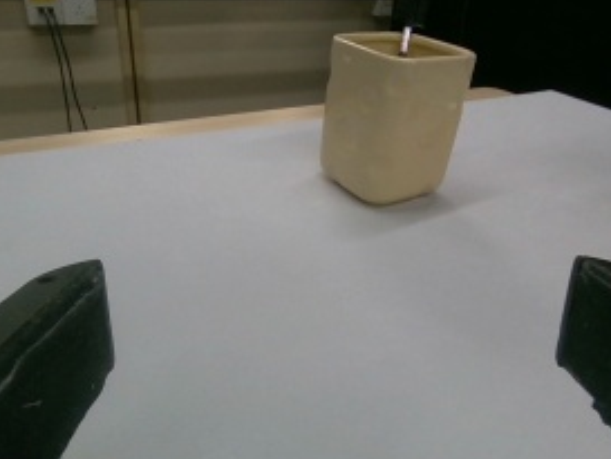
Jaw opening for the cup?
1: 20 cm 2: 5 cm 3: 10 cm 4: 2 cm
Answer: 3
